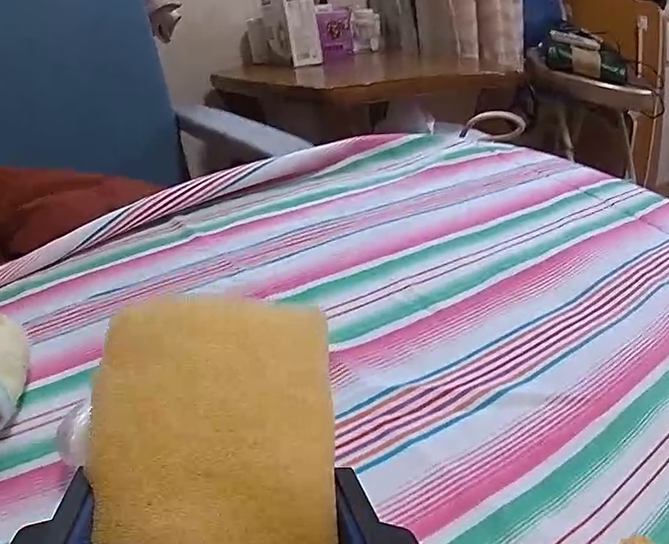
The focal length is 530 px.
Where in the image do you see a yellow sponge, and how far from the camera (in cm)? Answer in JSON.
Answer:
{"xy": [218, 443], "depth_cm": 10.2}

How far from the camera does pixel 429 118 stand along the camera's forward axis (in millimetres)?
997

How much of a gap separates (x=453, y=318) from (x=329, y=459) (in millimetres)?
190

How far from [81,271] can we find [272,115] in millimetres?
777

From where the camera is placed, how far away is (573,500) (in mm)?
171

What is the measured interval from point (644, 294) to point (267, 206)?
11.87 inches

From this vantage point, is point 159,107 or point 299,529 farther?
point 159,107

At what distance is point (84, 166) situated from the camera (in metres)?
0.844

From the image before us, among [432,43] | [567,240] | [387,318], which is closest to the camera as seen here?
[387,318]

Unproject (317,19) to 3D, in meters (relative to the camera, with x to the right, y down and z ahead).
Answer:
(-0.013, -0.582, 1.115)

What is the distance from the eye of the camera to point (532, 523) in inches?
6.46

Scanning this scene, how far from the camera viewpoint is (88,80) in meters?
0.825

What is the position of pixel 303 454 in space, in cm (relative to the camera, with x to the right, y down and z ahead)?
(-0.6, 3.8, 10.4)

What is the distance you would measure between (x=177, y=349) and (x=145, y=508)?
0.122 feet

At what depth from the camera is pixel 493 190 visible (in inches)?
17.93

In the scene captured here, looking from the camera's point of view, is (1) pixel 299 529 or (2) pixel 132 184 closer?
(1) pixel 299 529

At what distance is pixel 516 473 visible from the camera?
0.186m

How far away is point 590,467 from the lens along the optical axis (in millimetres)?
185
